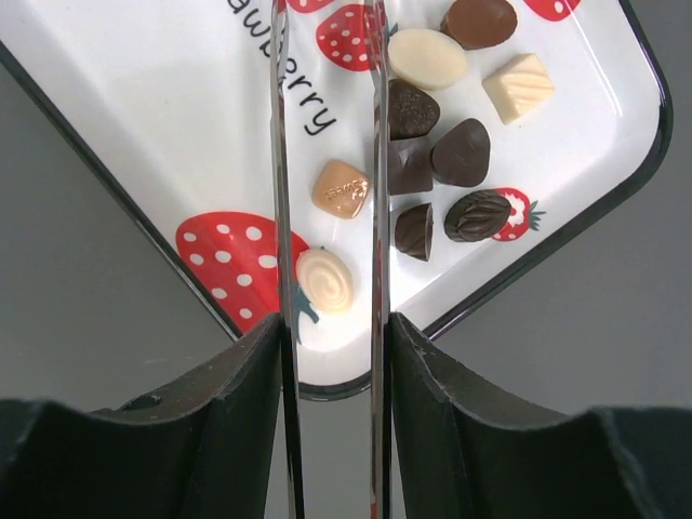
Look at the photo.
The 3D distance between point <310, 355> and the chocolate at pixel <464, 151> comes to 0.13 metres.
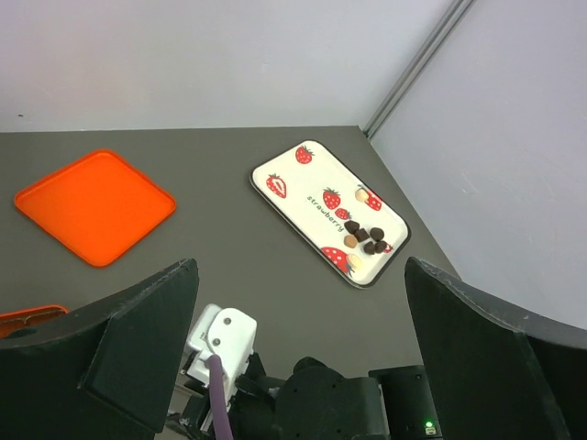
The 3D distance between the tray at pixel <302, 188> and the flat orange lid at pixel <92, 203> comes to 0.42 metres.
